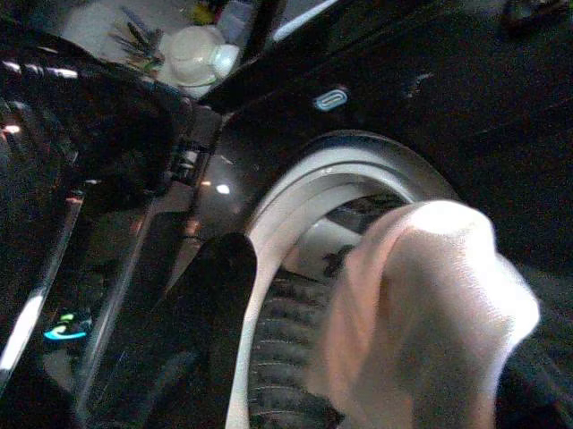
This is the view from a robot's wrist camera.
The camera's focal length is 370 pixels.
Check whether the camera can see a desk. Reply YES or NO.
NO
camera to the drum at x=285, y=335 distance pls
Answer in millimeters. No need to be exact.
589 millimetres
